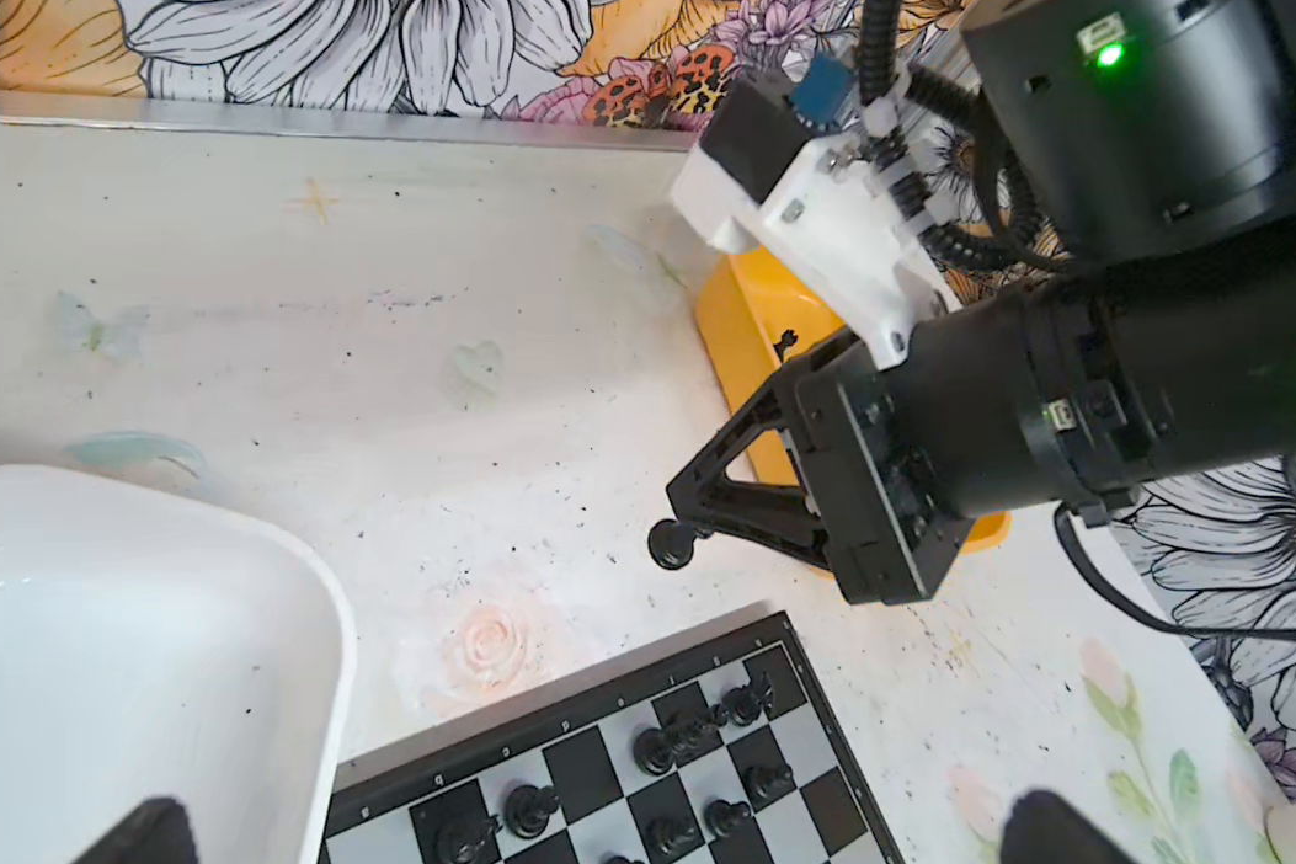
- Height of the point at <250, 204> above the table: 0.0 inches
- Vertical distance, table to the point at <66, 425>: 0.0 inches
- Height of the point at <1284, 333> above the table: 12.8 inches
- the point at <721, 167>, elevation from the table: 9.7 inches
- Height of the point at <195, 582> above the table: 1.0 inches
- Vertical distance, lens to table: 15.1 inches
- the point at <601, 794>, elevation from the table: 0.7 inches
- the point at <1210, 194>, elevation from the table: 13.2 inches
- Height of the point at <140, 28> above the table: 1.2 inches
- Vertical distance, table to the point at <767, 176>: 10.0 inches
